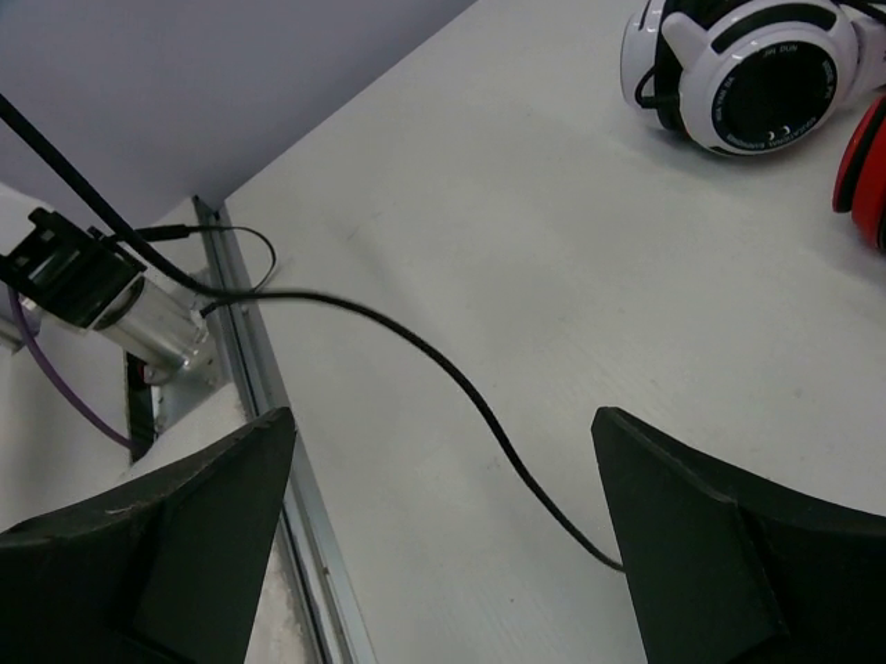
From where the picture was taken, the red headphones is about 262 mm away.
The left/right gap between the gripper fingers and the red headphones measures 203 mm right.
